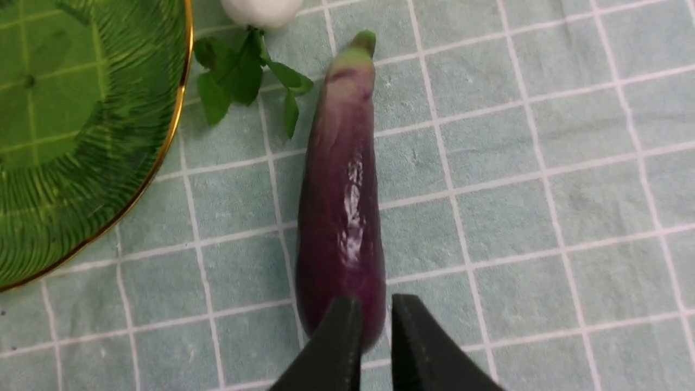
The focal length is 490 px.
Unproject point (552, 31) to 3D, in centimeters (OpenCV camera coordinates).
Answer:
(10.4, -9.3, 26.6)

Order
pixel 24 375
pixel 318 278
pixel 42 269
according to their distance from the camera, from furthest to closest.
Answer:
pixel 24 375, pixel 42 269, pixel 318 278

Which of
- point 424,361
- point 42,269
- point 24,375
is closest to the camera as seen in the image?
point 424,361

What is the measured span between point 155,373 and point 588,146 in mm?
262

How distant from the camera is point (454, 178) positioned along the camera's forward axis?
262 mm

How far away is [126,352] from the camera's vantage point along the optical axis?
27.6 cm

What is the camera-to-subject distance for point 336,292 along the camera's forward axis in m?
0.220

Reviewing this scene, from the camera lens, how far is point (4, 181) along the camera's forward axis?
0.971 feet

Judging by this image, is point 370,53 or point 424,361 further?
point 370,53

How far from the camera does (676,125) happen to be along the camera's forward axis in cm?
25.1

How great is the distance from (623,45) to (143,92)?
10.50 inches

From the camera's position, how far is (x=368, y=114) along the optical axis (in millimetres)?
246

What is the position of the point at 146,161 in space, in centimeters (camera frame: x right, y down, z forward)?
(-11.7, -2.4, 27.5)

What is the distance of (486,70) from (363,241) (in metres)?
0.119

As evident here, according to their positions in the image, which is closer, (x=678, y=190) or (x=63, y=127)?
(x=678, y=190)

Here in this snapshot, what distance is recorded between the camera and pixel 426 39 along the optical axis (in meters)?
0.274

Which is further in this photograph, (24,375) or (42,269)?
(24,375)

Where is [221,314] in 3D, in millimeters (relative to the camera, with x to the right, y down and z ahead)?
(-75, 60, 271)

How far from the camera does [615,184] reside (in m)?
0.252

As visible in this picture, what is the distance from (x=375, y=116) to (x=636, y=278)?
157 mm

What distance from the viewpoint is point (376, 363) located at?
0.258m

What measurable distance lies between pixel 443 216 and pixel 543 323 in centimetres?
7.3

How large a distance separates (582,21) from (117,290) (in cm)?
29.5
